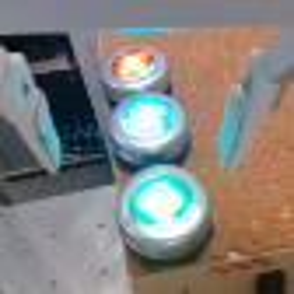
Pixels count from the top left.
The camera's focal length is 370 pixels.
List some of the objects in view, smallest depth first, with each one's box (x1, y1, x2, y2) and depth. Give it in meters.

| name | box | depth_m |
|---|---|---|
| round silver push light | [119, 164, 214, 259] | 0.250 |
| round silver push light | [108, 91, 189, 164] | 0.296 |
| round silver push light | [102, 46, 172, 102] | 0.347 |

